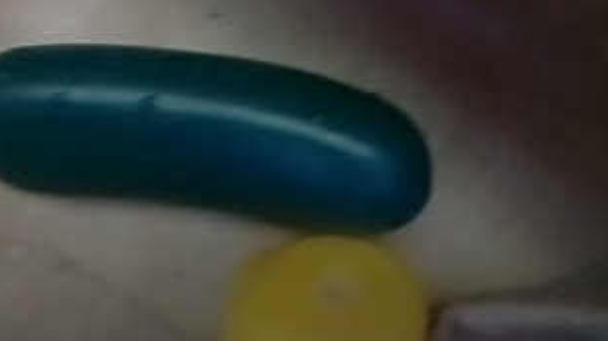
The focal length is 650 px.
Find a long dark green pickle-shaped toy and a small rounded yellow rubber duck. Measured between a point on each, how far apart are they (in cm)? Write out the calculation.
Long dark green pickle-shaped toy: at (192, 135), depth ≈ 9.2 cm
Small rounded yellow rubber duck: at (328, 334), depth ≈ 9.5 cm
Offset across the image ≈ 3.4 cm
Depth offset = 9.5 - 9.2 = 0.3 cm
Total distance = √(offset across the image² + depth offset²) = √(3.4² + 0.3²) = 3.4 cm
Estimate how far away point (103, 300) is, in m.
0.117
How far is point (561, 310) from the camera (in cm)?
10.6
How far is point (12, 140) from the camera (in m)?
0.092
